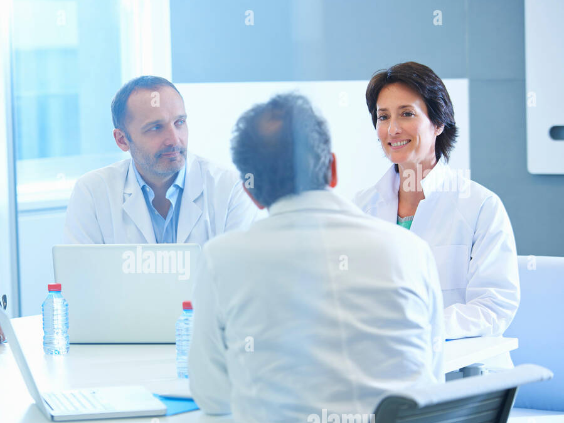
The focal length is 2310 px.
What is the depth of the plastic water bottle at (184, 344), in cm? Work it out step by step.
Opposite edges: (185, 300), (181, 378)
Physical size ≈ 19.8 cm
Size in the image = sqrt((185 - 181)^2 + (378 - 300)^2) = 78 px
Depth = focal length * physical size / size in the image = 2310 * 19.8 / 78 = 586.4 cm
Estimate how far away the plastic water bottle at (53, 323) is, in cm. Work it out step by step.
Opposite edges: (54, 283), (56, 354)
Physical size ≈ 18.8 cm
Size in the image = sqrt((56 - 54)^2 + (354 - 283)^2) = 71 px
Depth = focal length * physical size / size in the image = 2310 * 18.8 / 71 = 611.7 cm
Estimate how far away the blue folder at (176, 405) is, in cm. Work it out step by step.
Opposite edges: (158, 396), (198, 408)
Physical size ≈ 10.1 cm
Size in the image = sqrt((198 - 158)^2 + (408 - 396)^2) = 42 px
Depth = focal length * physical size / size in the image = 2310 * 10.1 / 42 = 555.5 cm
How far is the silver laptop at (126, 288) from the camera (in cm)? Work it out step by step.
Opposite edges: (54, 281), (194, 281)
Physical size ≈ 37.0 cm
Size in the image = 194 - 54 = 140 px
Depth = focal length * physical size / size in the image = 2310 * 37.0 / 140 = 610.5 cm
